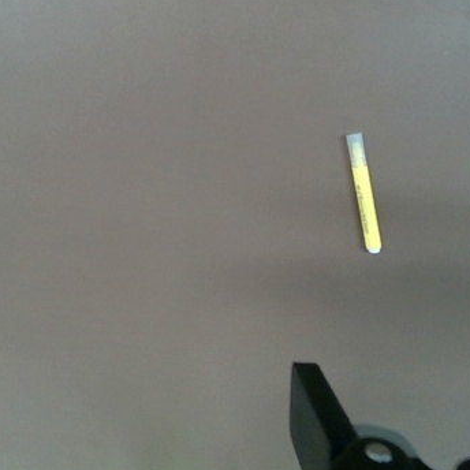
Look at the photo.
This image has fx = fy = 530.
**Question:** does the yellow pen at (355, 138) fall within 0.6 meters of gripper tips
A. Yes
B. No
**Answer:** A. Yes

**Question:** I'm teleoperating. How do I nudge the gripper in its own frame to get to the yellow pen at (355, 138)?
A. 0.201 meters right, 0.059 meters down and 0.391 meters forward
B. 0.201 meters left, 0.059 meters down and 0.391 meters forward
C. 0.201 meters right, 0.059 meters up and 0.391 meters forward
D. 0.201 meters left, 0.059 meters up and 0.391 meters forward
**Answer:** C. 0.201 meters right, 0.059 meters up and 0.391 meters forward

